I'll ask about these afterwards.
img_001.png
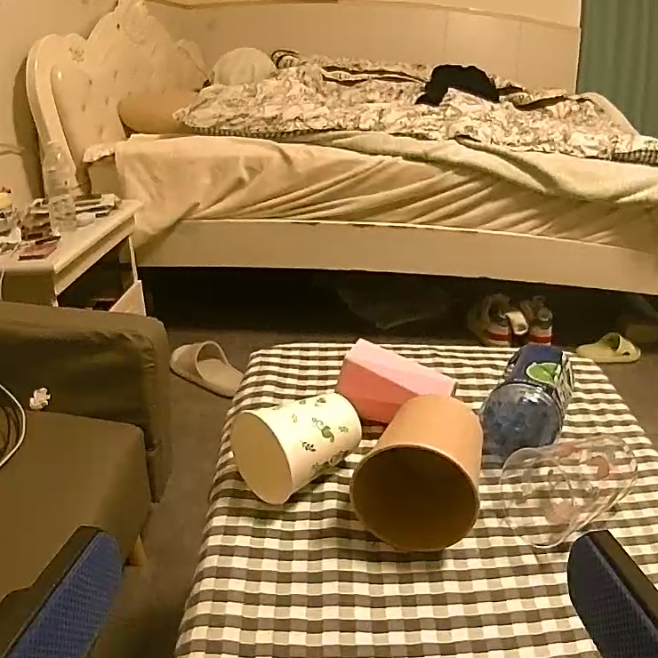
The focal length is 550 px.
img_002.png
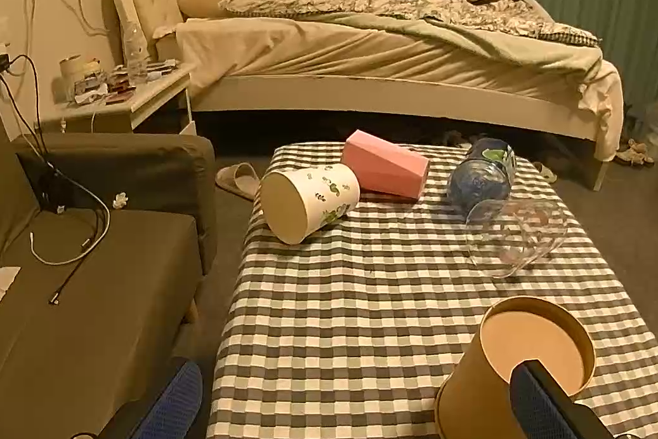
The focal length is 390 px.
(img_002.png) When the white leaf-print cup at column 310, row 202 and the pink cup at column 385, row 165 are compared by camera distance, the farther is the pink cup.
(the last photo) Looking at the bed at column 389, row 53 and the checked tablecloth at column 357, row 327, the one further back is the bed.
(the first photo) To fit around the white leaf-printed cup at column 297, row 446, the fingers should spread 62 mm.
